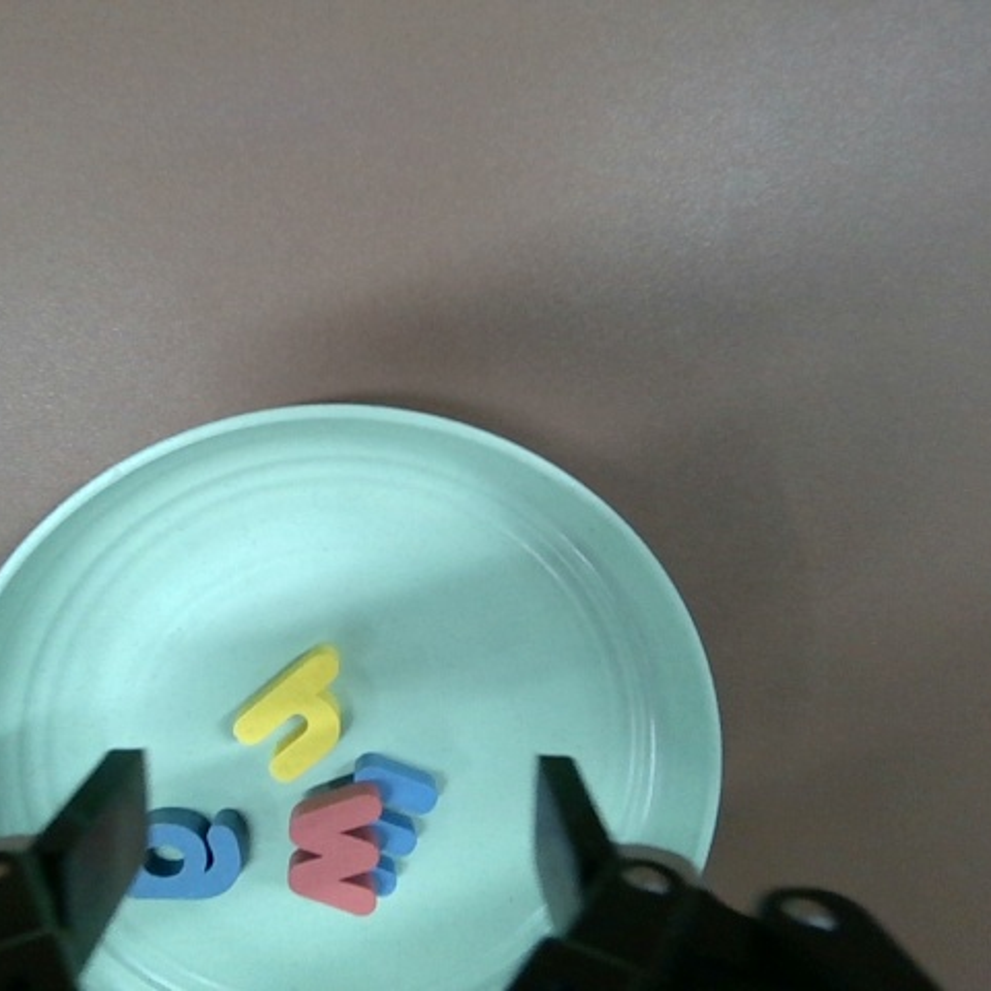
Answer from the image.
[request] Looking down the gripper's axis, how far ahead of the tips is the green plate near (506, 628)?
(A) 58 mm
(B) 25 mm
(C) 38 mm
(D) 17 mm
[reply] A
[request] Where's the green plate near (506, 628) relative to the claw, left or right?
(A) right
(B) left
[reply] A
